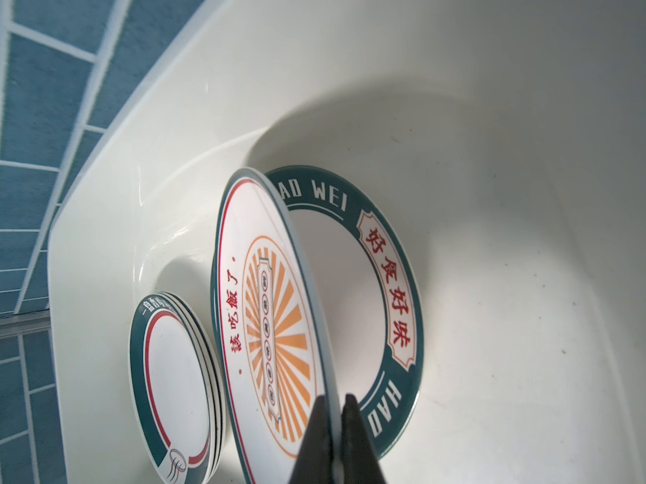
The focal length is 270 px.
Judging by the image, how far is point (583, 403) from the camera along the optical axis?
0.100 meters

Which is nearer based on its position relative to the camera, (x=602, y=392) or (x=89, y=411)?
(x=602, y=392)

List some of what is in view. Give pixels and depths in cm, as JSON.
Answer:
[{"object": "green-banded plate", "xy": [391, 293], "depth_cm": 13.8}]

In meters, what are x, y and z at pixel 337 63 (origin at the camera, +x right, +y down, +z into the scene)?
(0.006, -0.071, 0.119)

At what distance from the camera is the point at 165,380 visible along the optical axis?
289 mm

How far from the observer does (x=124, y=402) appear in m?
0.319

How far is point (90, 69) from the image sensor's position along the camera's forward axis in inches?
7.47

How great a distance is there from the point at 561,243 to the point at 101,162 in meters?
0.268

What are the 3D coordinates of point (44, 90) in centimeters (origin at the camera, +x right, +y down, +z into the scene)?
(-18.6, -9.4, 19.3)

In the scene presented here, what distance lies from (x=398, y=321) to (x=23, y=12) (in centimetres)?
24.8

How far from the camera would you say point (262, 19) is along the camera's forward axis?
0.335ft

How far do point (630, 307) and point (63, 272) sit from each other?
1.433 ft

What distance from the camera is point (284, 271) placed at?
0.137m

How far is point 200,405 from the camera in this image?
0.248m

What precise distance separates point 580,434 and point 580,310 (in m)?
0.045

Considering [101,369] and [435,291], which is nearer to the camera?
[435,291]

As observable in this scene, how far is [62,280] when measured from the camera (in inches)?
11.71

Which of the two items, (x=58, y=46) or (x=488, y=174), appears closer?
(x=488, y=174)
